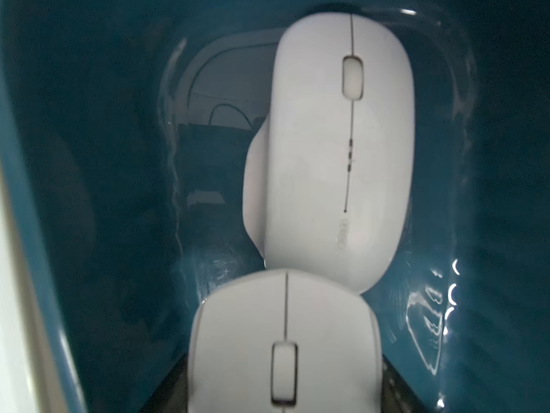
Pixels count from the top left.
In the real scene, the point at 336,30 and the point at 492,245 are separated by 107 millimeters, point to point.
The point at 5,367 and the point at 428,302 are 223 millimeters apart.
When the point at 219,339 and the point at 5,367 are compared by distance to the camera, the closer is the point at 219,339.
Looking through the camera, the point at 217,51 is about 116 millimeters away.
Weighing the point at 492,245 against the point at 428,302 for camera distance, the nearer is the point at 492,245.
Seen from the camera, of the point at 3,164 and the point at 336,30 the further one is the point at 336,30.
